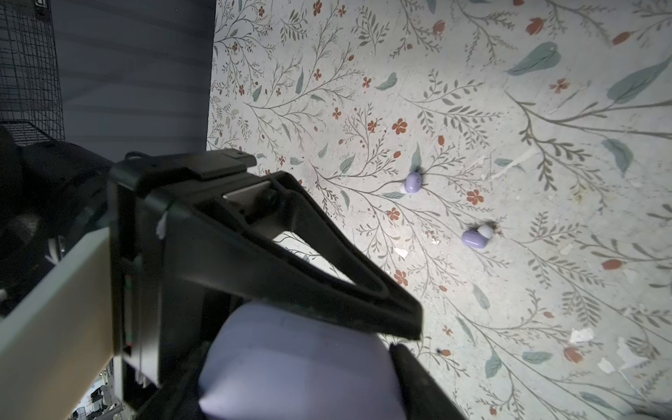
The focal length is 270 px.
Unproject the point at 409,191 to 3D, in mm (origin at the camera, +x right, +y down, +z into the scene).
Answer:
(79, -20, 312)

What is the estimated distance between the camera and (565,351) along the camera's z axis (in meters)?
0.261

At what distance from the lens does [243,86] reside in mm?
494

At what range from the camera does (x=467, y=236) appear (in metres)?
0.280

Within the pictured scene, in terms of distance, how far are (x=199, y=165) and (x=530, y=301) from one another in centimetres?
29.8

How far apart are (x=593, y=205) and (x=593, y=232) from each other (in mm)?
20

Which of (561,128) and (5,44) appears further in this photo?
(5,44)

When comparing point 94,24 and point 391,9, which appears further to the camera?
point 94,24

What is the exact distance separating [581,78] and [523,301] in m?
0.177

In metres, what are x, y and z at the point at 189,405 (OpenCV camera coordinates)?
(-0.039, 0.049, 0.069)

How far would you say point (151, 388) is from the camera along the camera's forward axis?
0.358ft

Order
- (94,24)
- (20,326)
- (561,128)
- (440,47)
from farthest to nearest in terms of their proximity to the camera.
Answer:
(94,24), (440,47), (561,128), (20,326)

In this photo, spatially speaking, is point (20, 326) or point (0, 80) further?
point (0, 80)

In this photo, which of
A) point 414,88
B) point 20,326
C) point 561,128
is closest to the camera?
point 20,326

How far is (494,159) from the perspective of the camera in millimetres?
269

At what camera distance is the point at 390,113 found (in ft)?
1.064

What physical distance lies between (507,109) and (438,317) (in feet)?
0.691

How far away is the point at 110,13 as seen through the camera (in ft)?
1.423

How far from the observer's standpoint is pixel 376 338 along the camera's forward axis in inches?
3.42

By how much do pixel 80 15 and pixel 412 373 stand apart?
2.169 feet

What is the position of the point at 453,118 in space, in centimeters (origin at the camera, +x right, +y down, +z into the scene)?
(11.4, -8.6, 28.5)

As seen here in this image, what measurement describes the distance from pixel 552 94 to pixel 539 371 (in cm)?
22.7

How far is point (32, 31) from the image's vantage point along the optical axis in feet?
1.061
